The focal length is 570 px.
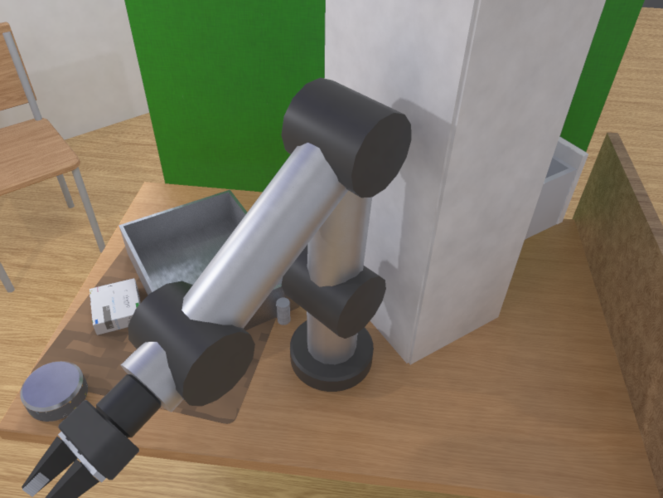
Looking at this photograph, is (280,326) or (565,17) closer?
(565,17)

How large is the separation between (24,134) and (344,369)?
197.4 centimetres

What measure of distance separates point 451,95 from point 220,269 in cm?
30.5

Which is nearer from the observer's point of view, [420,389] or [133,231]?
[420,389]

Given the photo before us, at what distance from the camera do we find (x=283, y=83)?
1.164 meters

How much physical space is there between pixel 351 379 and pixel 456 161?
1.223 ft

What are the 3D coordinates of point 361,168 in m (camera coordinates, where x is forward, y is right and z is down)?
(0.590, 0.031, -0.084)

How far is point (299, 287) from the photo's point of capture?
0.763 m

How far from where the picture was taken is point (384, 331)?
927 millimetres

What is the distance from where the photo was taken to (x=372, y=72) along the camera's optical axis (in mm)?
696

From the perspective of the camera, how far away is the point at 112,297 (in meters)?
0.950

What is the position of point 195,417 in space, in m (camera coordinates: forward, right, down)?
(0.820, -0.197, 0.244)

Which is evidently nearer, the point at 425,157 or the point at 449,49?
the point at 449,49

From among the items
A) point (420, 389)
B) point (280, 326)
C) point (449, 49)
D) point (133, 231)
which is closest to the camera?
point (449, 49)

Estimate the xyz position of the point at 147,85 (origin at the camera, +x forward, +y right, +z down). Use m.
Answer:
(1.203, -0.391, -0.347)

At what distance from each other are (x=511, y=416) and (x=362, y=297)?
0.984ft

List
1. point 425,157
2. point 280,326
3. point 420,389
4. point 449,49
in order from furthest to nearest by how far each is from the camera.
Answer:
point 280,326
point 420,389
point 425,157
point 449,49

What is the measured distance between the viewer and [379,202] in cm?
79.2

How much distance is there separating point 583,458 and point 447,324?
0.851 feet

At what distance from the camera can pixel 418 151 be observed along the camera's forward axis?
671mm

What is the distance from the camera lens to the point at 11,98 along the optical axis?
7.306 ft

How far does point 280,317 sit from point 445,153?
43.1 cm

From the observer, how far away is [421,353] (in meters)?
0.891
